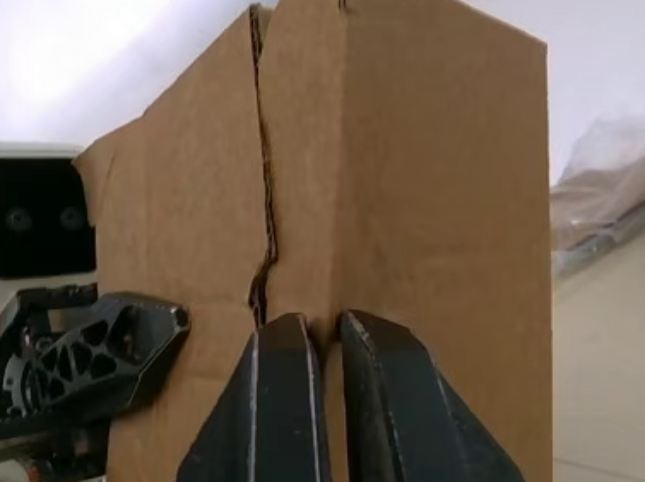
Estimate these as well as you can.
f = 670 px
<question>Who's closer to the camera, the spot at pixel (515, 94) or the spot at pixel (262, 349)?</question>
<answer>the spot at pixel (262, 349)</answer>
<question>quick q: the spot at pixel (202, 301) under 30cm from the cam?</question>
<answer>yes</answer>
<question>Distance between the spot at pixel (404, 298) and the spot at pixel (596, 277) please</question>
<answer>47.8cm</answer>
